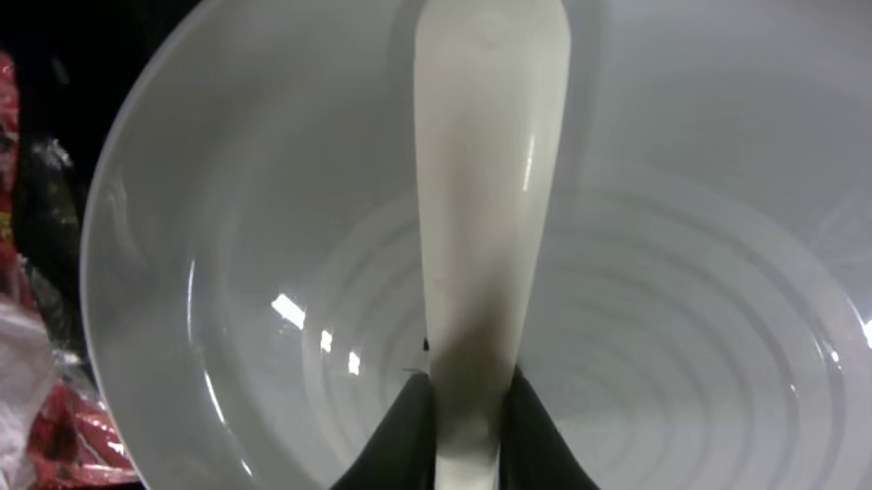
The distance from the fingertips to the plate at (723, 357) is two inches.
